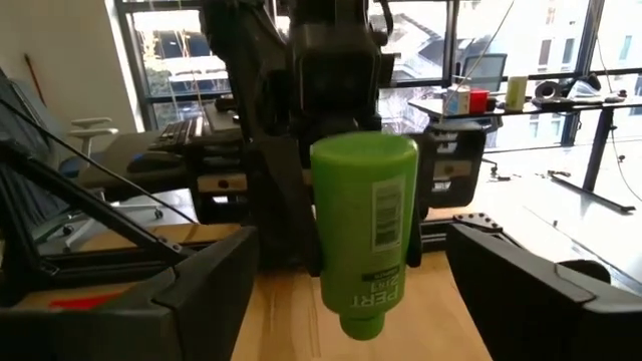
Under 21 feet from the camera, the spot at pixel (510, 32)? Return a boolean.
true

From the camera, how far is the spot at pixel (443, 17)? [feet] No need to be exact. Write numbers in words.
eleven feet

Tell me the distance between the spot at pixel (611, 65) and the spot at pixel (572, 239). [feet] No need to be exact. Write numbers in words.
eight feet

How much distance separates the camera from the spot at pixel (572, 239)? [feet] No need to be exact. Write numbers in words.
seven feet

What depth would a depth sensor at the camera report for the spot at pixel (212, 79)? [feet] No need to be exact. Write numbers in words.
ten feet

depth from camera for the spot at pixel (611, 65)
[feet] No need to be exact. Write numbers in words.
eleven feet

